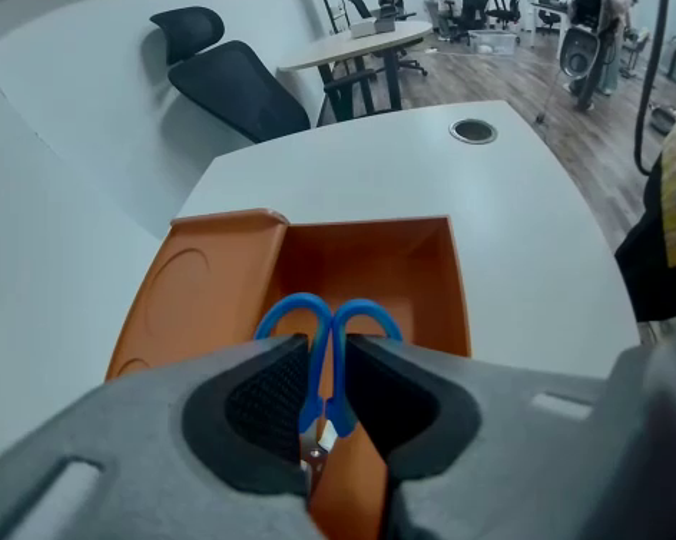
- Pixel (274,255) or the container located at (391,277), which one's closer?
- Pixel (274,255)
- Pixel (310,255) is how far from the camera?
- 18.9 centimeters
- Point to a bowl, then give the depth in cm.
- Not in this picture
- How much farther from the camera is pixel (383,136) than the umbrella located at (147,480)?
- Not in frame
